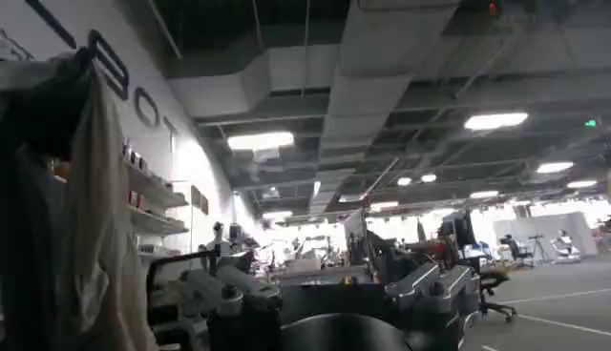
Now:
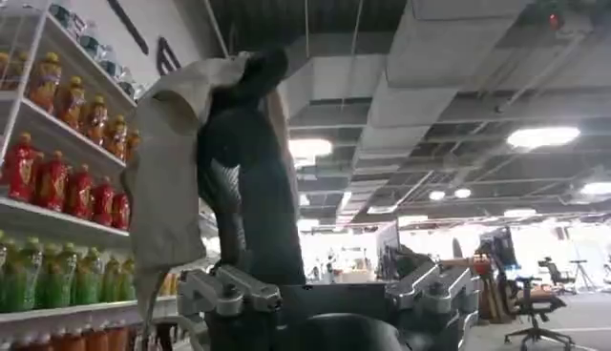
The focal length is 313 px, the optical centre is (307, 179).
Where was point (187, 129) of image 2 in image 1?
moved
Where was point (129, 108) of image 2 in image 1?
hidden
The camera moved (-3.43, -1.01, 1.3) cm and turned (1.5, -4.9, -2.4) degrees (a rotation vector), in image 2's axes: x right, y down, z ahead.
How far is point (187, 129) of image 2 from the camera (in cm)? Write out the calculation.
Match in image 1: it moved, so can't triangulate
Depth by eye ≈ 35.7 cm
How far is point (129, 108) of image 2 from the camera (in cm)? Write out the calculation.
Match in image 1: hidden, so can't triangulate
Depth by eye ≈ 112.4 cm
